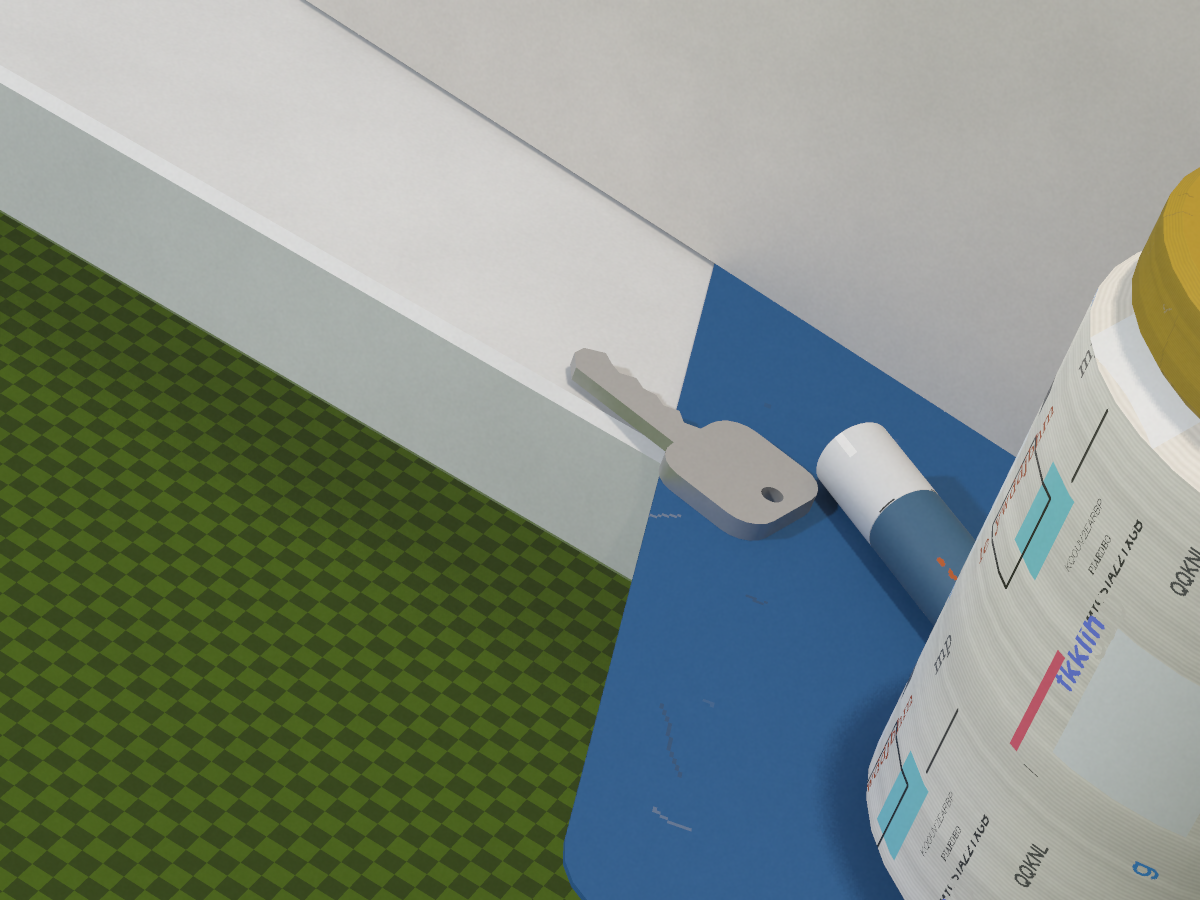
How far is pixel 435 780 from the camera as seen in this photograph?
152.7 cm

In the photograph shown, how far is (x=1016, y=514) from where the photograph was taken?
1.576 feet

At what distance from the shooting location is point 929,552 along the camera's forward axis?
1.846 feet

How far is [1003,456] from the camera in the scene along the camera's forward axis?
614 mm

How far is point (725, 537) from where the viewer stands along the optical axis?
1.868ft

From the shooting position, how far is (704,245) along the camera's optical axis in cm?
63.4

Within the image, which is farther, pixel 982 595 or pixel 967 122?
pixel 967 122

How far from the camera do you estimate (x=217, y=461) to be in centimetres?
165.7

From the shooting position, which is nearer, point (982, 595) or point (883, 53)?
point (982, 595)

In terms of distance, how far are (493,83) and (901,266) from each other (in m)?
0.090

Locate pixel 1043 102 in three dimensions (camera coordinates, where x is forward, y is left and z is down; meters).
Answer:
(0.584, -0.076, -0.060)

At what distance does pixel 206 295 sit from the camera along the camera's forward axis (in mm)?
614

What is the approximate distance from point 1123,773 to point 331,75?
0.246 meters

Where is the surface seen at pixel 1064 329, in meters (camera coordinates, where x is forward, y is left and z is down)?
(0.599, -0.082, -0.021)

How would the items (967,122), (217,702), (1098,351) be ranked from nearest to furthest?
(1098,351) < (967,122) < (217,702)

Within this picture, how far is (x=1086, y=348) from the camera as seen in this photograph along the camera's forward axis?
0.467 metres

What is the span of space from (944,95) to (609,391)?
0.258 feet

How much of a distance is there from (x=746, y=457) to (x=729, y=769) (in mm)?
76

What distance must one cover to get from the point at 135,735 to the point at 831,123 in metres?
0.934

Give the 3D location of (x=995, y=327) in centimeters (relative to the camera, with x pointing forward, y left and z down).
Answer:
(60.7, -7.0, -2.2)

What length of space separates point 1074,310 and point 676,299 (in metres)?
0.074

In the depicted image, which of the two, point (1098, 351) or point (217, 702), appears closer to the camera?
point (1098, 351)

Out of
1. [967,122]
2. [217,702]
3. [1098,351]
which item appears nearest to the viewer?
[1098,351]
